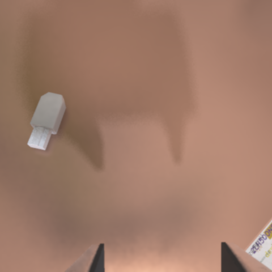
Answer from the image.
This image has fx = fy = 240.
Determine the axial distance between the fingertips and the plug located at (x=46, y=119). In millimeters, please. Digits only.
78
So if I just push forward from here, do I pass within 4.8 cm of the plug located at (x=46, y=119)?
no
